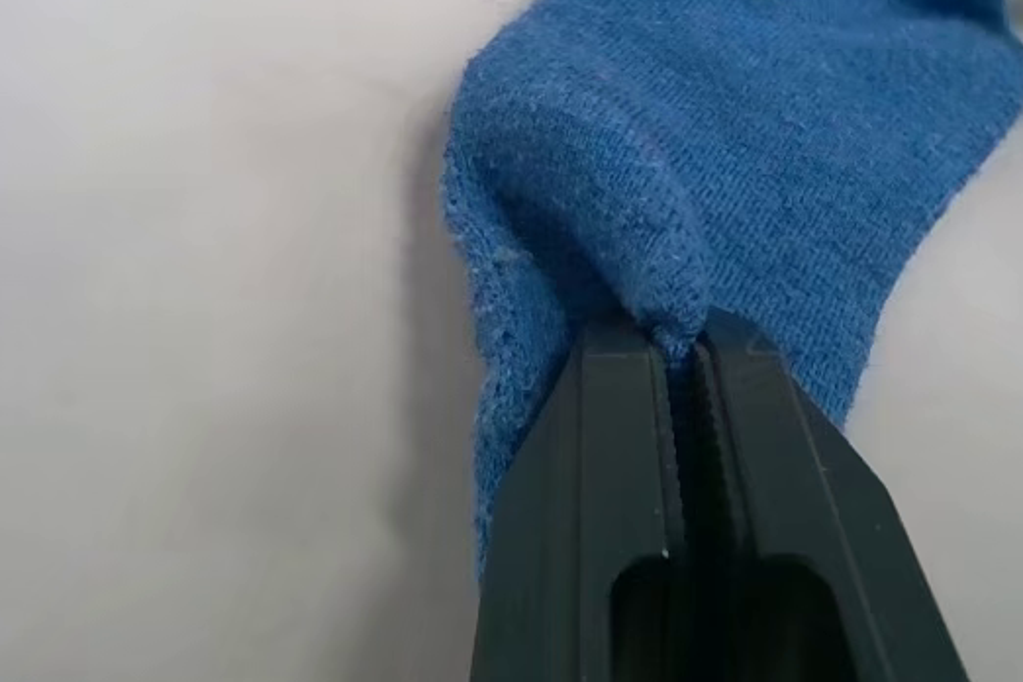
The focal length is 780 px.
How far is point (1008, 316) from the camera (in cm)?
12.0
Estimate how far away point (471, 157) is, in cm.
10.7
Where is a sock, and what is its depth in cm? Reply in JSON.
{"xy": [751, 91], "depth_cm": 12.6}
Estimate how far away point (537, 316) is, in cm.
9.3
